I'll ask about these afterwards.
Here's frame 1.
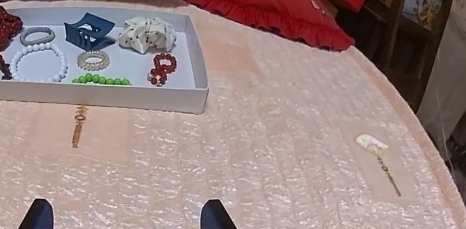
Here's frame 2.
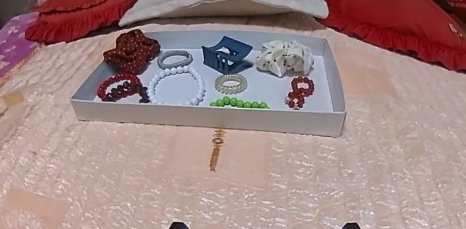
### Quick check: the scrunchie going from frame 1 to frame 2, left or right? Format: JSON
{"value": "right"}

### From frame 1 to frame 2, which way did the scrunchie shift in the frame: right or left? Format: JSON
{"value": "right"}

